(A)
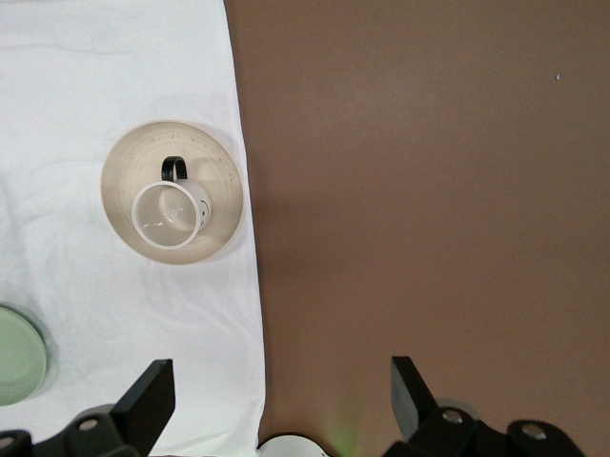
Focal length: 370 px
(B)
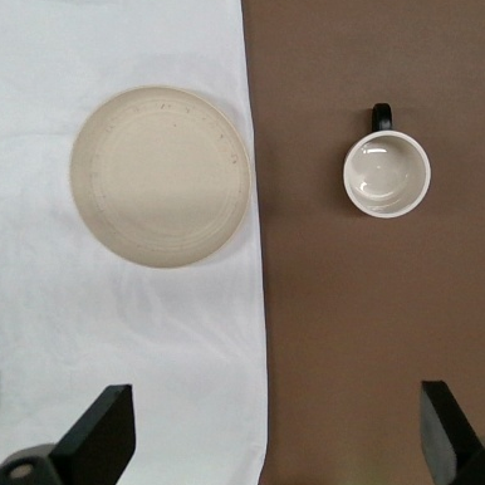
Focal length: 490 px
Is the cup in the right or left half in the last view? right
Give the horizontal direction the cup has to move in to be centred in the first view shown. right
